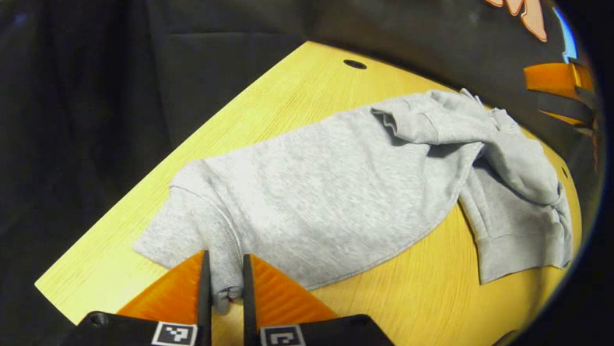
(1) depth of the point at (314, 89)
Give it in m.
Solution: 0.359 metres.
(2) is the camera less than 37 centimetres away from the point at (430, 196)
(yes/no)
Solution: Yes.
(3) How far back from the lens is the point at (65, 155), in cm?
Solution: 29.2 centimetres.
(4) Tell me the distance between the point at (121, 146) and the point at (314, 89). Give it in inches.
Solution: 17.6 inches.
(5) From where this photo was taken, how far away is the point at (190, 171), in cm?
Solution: 16.3 centimetres.
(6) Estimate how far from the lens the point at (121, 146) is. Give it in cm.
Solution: 44.7 centimetres.
